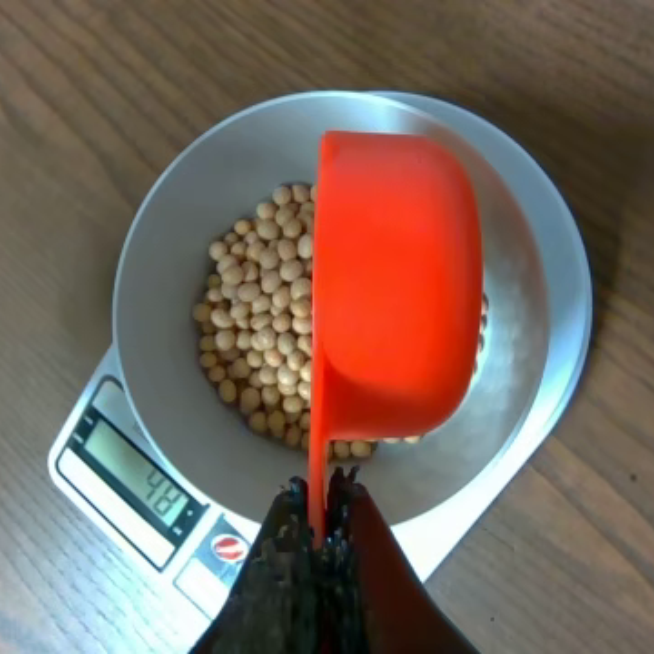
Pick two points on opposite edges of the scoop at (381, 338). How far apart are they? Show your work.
Real size: about 2.6 cm
Opposite edges: (315, 337), (475, 341)
Apparent size = sqrt((475 - 315)^2 + (341 - 337)^2) = 160 px
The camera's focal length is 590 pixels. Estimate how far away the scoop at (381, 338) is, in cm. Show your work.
Distance = focal length * real size / apparent size = 590 * 2.6 / 160 = 9.6 cm
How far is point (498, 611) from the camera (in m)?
0.223
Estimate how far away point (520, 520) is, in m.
0.221
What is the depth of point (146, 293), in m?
0.179
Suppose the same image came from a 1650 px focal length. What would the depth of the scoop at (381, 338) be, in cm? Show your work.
Distance = focal length * real size / apparent size = 1650 * 2.6 / 160 = 26.8 cm
